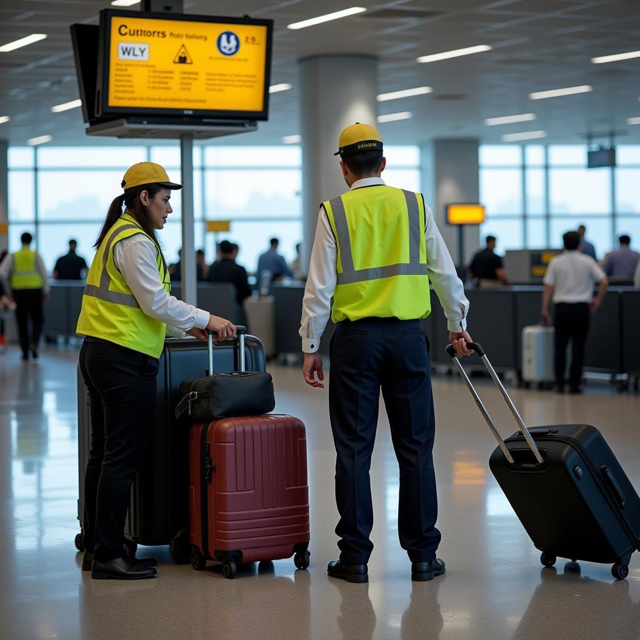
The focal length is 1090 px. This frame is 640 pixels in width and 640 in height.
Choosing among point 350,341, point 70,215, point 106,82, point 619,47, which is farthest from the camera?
point 70,215

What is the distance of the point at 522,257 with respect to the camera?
60.6 ft

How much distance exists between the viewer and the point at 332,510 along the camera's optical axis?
556 cm

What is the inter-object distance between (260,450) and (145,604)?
2.38 ft

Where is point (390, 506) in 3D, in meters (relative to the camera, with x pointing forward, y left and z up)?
(5.66, -0.37, -0.97)

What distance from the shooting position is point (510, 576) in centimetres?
429

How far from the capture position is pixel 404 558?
457 centimetres

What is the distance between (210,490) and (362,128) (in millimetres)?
1528

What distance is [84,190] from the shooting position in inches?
1003

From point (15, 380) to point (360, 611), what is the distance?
9581 mm

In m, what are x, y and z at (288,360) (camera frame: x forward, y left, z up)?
(14.91, 0.43, -0.56)

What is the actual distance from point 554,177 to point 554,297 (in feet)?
59.9

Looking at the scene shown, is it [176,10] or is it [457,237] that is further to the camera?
[457,237]

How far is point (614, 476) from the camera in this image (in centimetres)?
413

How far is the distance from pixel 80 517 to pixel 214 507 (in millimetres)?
884

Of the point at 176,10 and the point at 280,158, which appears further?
the point at 280,158

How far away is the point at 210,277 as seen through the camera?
15086 millimetres

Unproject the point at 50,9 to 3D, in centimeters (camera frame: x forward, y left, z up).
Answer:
(1138, 281, 324)

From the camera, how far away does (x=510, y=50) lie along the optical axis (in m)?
14.4

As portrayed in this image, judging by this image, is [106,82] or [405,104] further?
[405,104]

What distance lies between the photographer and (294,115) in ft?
66.9

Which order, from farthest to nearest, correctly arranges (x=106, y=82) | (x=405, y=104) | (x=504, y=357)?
(x=405, y=104), (x=504, y=357), (x=106, y=82)

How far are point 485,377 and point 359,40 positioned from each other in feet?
14.7
